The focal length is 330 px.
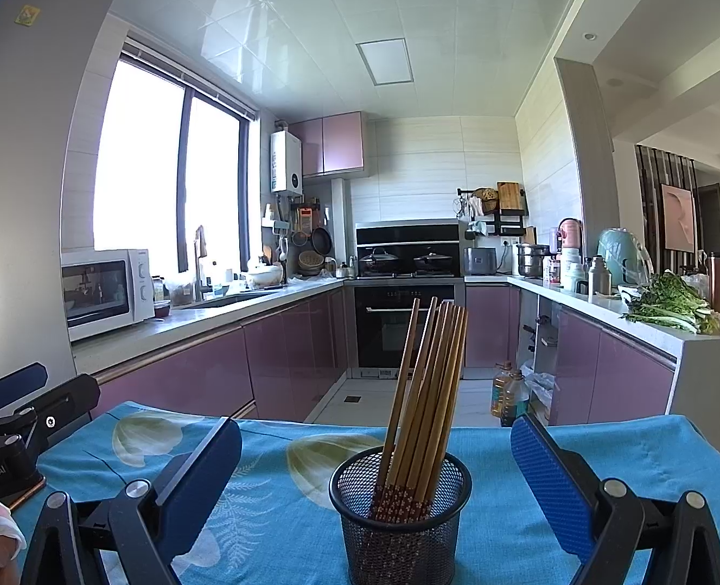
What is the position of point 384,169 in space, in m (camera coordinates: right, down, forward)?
(0.215, -1.139, 2.928)

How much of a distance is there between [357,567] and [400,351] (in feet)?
7.773

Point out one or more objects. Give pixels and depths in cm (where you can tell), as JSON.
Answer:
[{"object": "tabletop", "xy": [644, 457], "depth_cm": 24.5}, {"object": "black mesh cup", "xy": [401, 527]}, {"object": "blue floral cloth", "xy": [275, 576], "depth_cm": 18.2}]

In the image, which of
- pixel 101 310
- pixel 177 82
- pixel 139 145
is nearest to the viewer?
pixel 101 310

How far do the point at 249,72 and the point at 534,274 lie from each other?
2311 mm

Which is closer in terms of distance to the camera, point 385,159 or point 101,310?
point 101,310

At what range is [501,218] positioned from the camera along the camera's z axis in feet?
8.860

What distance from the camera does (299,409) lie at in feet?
5.473

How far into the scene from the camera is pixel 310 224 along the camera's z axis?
115.15 inches

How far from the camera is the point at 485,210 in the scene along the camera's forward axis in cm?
269.9

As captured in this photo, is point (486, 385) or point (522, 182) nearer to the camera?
point (486, 385)

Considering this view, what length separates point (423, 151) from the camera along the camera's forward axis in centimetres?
283.7

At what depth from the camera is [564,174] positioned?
168.8 cm

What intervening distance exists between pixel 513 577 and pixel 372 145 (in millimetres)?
3198

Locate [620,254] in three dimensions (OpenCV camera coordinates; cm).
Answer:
(125.0, -22.4, 124.4)

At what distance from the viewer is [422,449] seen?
0.643 feet

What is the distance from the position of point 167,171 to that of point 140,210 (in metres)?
0.321

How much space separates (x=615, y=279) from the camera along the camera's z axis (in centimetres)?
126.4
